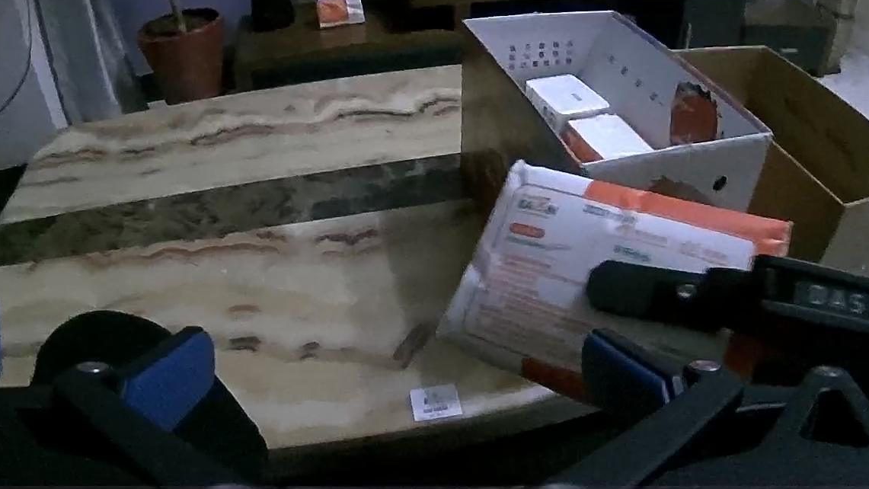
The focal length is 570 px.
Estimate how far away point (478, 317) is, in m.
0.25
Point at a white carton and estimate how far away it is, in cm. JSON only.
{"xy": [561, 100], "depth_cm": 66.7}
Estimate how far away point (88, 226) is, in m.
0.75
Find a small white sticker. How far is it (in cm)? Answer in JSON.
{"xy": [430, 402], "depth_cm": 51.5}
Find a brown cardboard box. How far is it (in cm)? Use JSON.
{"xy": [849, 189], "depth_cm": 65.0}
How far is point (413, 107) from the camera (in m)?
0.96
